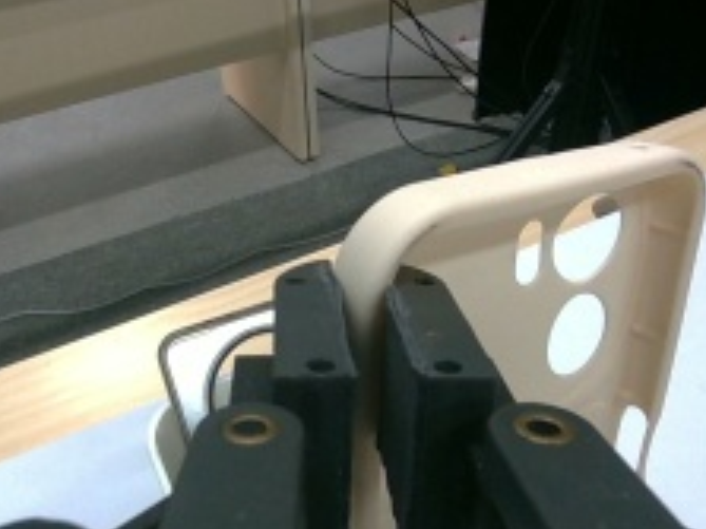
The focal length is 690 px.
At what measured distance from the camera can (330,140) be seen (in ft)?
6.64

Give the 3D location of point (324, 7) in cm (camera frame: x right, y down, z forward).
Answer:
(-7.4, -63.2, 170.1)

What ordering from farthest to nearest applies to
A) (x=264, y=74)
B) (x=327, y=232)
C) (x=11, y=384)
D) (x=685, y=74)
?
(x=264, y=74) > (x=327, y=232) > (x=685, y=74) > (x=11, y=384)

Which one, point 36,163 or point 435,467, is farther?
point 36,163

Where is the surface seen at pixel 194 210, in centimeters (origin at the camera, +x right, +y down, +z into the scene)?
(-41.6, -14.0, 177.2)

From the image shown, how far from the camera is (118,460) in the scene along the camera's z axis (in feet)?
1.15

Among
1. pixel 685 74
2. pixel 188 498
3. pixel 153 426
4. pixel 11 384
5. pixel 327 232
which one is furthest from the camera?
pixel 327 232

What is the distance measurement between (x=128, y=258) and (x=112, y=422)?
1.32m

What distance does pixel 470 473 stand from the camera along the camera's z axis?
0.08m

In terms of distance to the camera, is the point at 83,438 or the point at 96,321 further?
the point at 96,321

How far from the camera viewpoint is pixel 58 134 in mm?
2141

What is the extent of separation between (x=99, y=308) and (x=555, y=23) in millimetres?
1186

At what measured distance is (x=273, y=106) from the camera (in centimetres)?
196.7

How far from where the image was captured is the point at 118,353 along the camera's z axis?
442 millimetres

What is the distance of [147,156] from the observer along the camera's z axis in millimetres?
2005

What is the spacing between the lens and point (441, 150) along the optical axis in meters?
1.96

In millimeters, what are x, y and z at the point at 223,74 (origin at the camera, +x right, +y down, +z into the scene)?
(-437, -634, 2277)

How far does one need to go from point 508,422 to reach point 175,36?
5.414 feet

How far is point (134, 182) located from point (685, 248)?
6.083 feet

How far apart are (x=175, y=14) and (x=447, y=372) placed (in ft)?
5.33

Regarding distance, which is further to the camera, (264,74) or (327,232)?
(264,74)

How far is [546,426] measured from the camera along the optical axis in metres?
0.07

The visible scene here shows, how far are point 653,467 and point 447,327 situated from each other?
0.994ft
